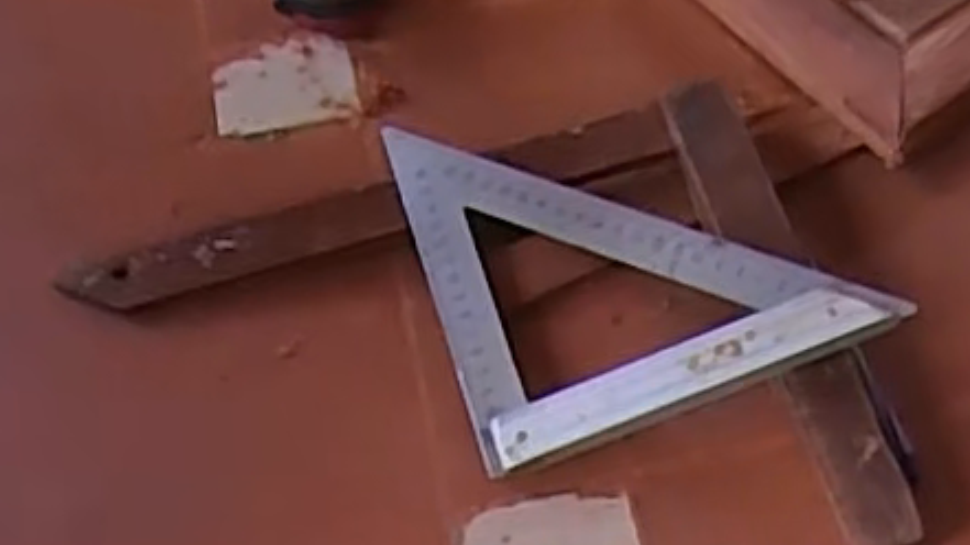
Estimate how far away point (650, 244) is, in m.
0.590
